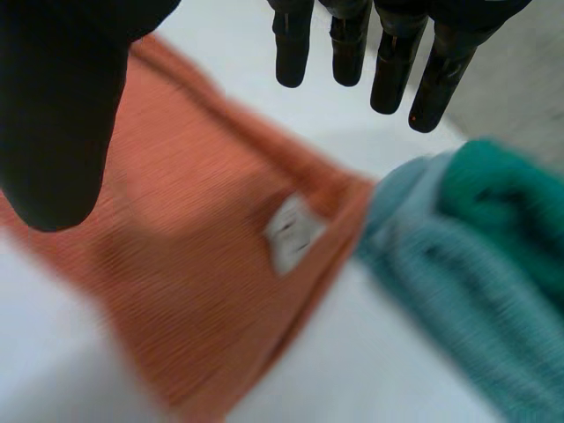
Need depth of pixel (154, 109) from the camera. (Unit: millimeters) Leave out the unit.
266
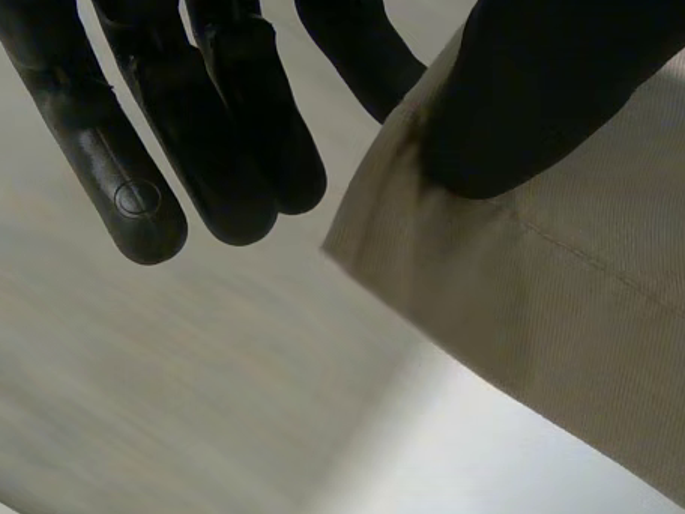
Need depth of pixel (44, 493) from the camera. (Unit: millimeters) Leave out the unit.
587
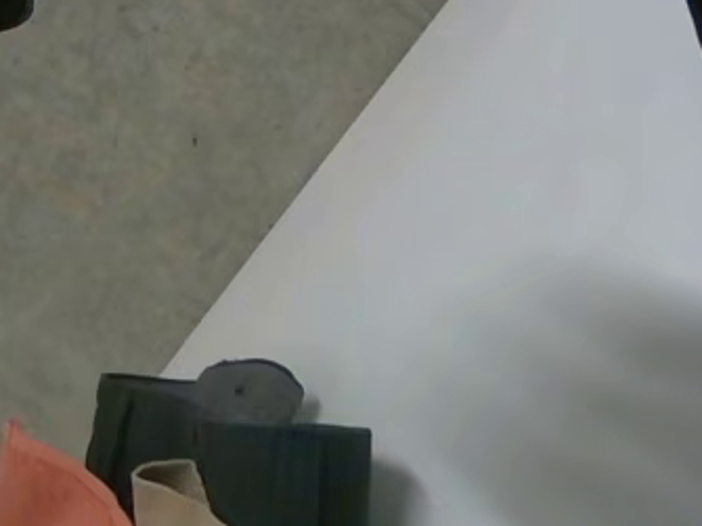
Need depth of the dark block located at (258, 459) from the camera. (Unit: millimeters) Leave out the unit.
261
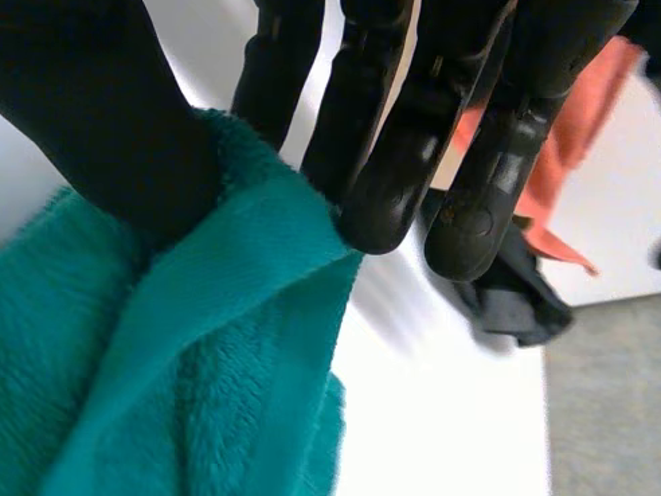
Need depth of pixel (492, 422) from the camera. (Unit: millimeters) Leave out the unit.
537
